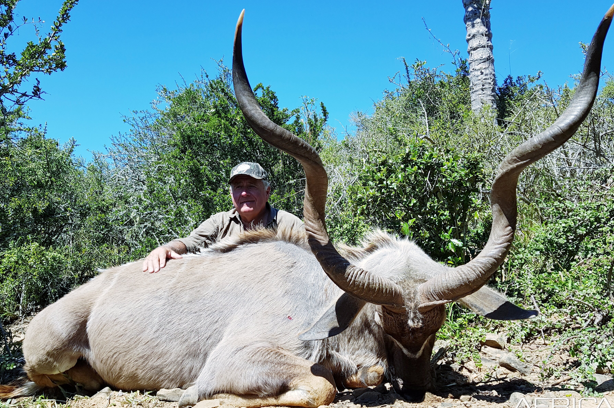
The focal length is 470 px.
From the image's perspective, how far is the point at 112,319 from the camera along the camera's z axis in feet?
13.9

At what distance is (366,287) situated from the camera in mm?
3188

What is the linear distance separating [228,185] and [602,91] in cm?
733

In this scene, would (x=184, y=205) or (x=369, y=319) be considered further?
(x=184, y=205)

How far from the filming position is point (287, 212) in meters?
6.87

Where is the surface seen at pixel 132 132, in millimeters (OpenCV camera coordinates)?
(-4920, -2023, 13294)

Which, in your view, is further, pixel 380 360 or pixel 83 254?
pixel 83 254

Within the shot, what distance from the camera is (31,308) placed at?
7725 mm

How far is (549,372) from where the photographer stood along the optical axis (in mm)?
3701

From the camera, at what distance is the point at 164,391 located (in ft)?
13.1

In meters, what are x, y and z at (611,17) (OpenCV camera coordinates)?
(1.81, -1.11, 2.82)

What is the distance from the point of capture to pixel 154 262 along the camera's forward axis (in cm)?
452

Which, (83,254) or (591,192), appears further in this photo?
(83,254)

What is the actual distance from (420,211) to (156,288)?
3.16 metres

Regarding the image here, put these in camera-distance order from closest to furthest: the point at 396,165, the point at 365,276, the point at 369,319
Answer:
1. the point at 365,276
2. the point at 369,319
3. the point at 396,165

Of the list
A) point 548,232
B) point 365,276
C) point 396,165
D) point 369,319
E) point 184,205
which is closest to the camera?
point 365,276

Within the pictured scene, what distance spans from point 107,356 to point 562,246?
4.44 metres

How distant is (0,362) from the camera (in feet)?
16.2

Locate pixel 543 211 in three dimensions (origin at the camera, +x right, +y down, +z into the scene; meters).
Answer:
(3.20, 0.09, 6.42)

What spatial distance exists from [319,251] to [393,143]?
693 centimetres

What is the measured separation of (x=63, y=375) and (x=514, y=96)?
13.9 meters

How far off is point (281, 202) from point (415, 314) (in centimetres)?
517

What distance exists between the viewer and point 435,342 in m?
4.32
